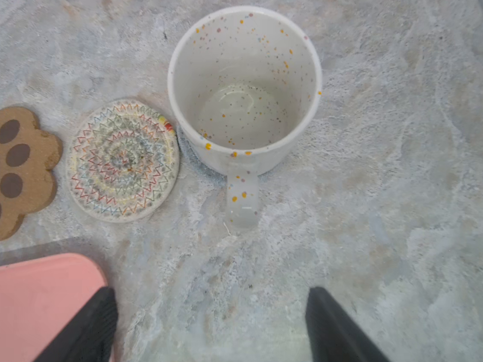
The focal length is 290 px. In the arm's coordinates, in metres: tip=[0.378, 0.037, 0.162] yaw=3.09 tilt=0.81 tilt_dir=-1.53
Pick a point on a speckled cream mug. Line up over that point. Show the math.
Speckled cream mug: pixel (245, 65)
Spot straight below the gripper: (225, 269)
Error right in the picture ≈ 0.021 m
Error up in the picture ≈ 0.144 m
Picture right, in the arm's axes = (cos(yaw), sin(yaw)) = (cos(3.09), sin(3.09)) = (-0.999, 0.052)
Picture up, in the arm's axes = (-sin(yaw), cos(yaw)) = (-0.052, -0.999)
Move = error right * picture right + error up * picture up = 0.021 * (-0.999, 0.052) + 0.144 * (-0.052, -0.999) = (-0.028, -0.143) m
Goal = tip + move = (0.378, 0.037) + (-0.028, -0.143) = (0.350, -0.106) m
Distance to move = sqrt((-0.028)^2 + (-0.143)^2) = 0.146 m
Already lined up (within 0.02 m)? 0.146 >= 0.02, so no
